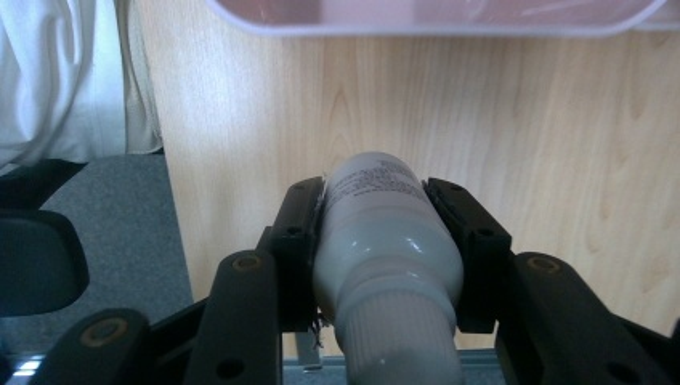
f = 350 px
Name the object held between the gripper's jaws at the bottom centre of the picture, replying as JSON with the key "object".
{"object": "bottle"}

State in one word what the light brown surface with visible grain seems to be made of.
Wood

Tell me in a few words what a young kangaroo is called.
A joey

Is the white bottle seen at column 385, row 233 located more distant from the camera compared to the spot at pixel column 273, row 50? Return a boolean.
false

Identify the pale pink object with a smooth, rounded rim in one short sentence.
It is a pink plastic tray or container.

Pick the farther one: the spot at pixel column 315, row 50 or the spot at pixel column 595, row 226. Tell me briefly.
The spot at pixel column 595, row 226 is further.

the depth at the spot at pixel column 522, row 45 in m? A rough figure will do. Tell me briefly.
Its depth is about 0.24 m.

